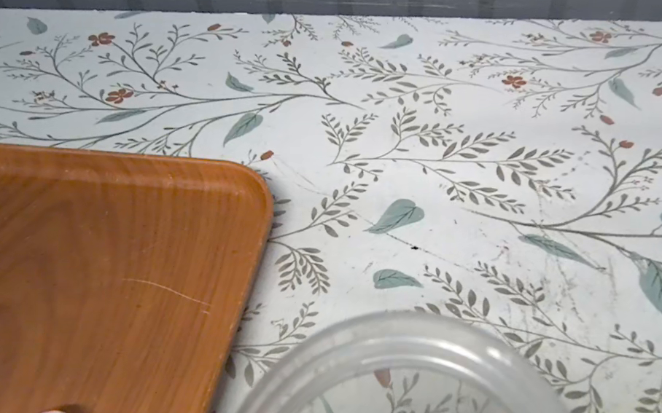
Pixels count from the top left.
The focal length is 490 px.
farther one between pixel (205, 200) and pixel (33, 11) = pixel (33, 11)
pixel (305, 78) camera range (centimeters) = 34.3
measured depth of pixel (54, 76) (centimeters) = 36.7
pixel (278, 64) depth (from camera) (centimeters) = 35.8
pixel (170, 194) camera depth (centimeters) = 27.2
camera-to-pixel (536, 185) distance (centimeters) = 25.5
